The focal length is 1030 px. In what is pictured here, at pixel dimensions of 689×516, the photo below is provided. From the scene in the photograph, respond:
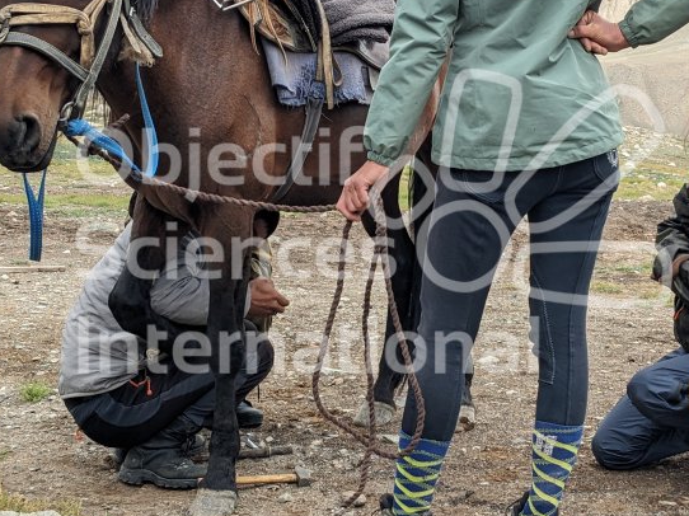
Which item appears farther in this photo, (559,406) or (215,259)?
(215,259)

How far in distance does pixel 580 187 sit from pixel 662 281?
1.29 meters

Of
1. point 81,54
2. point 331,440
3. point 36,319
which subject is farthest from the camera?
point 36,319

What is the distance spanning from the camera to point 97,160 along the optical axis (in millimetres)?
18096

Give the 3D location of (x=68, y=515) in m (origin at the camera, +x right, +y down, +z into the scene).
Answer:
(-0.97, 0.90, 3.69)

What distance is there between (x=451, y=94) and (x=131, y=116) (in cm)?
159

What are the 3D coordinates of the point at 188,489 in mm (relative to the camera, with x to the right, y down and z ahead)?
(-625, 931, 4215)

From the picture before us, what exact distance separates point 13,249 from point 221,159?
6244 millimetres

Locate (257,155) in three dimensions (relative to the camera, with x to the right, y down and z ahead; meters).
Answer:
(-0.35, -0.41, 4.19)

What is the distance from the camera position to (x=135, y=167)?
4018 mm

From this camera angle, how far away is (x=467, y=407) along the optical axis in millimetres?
5002

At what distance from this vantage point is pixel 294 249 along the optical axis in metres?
10.1

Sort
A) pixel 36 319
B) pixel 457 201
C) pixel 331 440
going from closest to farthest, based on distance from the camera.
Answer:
pixel 457 201 < pixel 331 440 < pixel 36 319

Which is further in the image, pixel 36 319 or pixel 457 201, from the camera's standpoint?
pixel 36 319

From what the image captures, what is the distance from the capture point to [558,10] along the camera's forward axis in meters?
2.94

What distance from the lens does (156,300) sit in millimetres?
4168

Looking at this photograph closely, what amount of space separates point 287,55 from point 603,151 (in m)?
1.71

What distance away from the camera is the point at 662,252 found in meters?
4.21

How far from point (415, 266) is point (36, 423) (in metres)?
2.03

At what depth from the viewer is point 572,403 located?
126 inches

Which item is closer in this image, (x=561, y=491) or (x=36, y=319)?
(x=561, y=491)

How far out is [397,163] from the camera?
3614mm

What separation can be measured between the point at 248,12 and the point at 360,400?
7.20 feet
